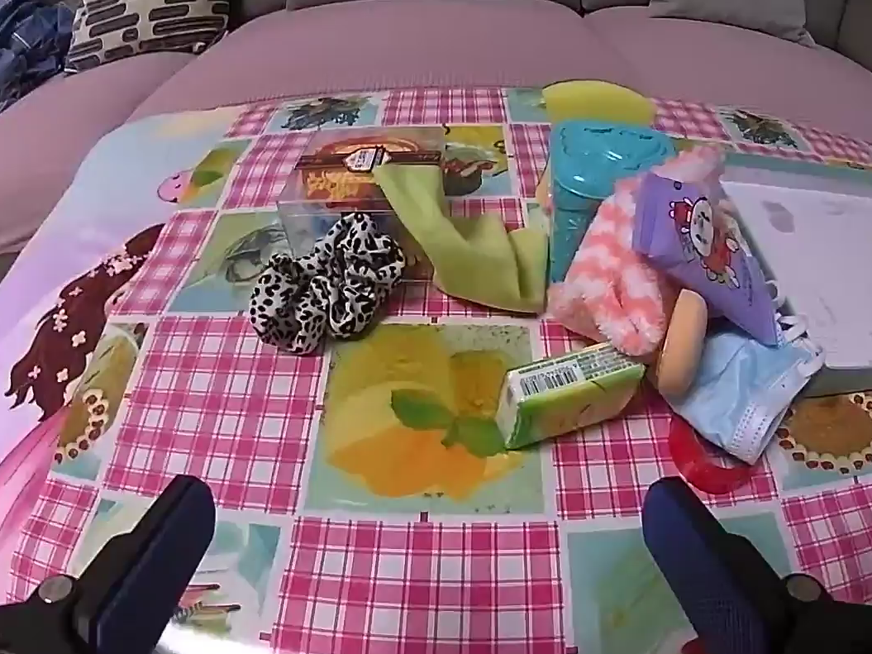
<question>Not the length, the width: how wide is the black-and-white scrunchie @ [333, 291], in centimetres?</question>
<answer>5.4 cm</answer>
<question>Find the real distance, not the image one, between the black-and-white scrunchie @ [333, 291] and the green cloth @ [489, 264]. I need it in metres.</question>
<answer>0.088 m</answer>
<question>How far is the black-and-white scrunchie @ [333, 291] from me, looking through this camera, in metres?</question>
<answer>0.282 m</answer>
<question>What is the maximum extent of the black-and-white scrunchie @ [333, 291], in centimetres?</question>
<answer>9.3 cm</answer>
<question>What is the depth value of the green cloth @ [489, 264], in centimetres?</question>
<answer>27.5 cm</answer>
